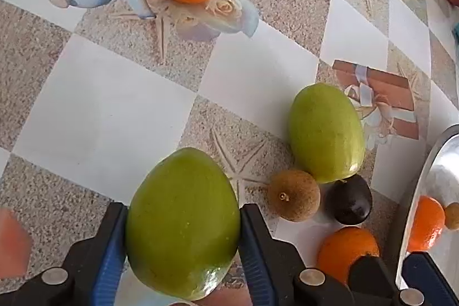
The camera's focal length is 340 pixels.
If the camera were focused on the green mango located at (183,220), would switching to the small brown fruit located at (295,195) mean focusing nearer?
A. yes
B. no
B.
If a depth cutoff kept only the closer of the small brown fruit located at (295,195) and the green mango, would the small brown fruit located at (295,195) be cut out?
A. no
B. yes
B.
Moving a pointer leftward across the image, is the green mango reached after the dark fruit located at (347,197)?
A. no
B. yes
B.
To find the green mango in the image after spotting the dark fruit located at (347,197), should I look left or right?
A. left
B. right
A.
